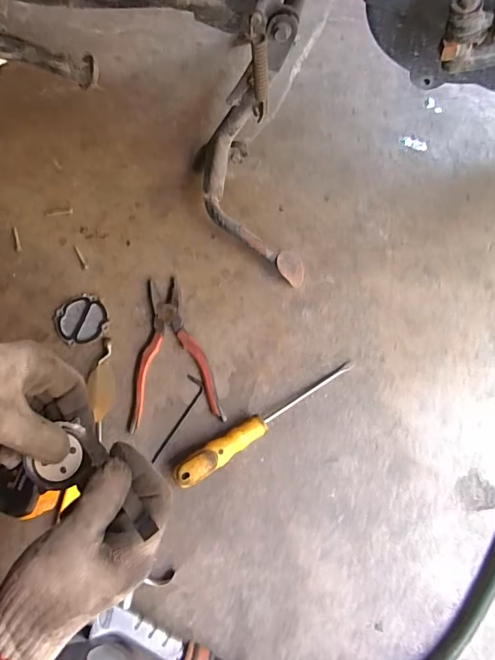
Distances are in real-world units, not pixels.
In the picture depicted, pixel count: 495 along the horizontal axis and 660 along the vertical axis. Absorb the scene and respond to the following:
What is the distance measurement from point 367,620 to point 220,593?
0.504ft

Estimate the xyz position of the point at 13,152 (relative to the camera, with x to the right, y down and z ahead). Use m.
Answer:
(-0.355, -0.269, 0.583)

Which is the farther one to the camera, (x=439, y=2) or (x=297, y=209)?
(x=297, y=209)

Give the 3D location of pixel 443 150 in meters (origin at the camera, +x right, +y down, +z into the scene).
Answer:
(0.306, -0.285, 0.653)

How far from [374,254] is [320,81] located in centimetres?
32.4

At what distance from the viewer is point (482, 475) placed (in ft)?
1.678

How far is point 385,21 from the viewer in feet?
1.036

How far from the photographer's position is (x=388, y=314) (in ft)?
1.825

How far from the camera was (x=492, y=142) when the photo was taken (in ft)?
2.188

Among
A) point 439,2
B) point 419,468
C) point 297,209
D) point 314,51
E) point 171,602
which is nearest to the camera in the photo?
point 439,2

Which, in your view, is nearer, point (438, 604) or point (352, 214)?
point (438, 604)

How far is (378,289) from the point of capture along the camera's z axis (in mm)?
566

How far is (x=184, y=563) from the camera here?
0.455 metres

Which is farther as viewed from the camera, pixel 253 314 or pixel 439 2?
pixel 253 314

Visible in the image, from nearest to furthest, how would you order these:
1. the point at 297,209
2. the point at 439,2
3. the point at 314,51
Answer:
the point at 439,2 → the point at 297,209 → the point at 314,51

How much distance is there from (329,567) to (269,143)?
0.556m

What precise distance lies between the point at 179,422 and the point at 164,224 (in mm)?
270

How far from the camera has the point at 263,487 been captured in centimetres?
47.9

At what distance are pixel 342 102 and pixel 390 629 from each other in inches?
27.71

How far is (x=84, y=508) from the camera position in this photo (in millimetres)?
272

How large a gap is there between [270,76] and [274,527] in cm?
49.7

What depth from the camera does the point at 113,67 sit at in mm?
643

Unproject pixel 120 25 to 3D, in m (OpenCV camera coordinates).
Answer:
(-0.223, -0.538, 0.672)
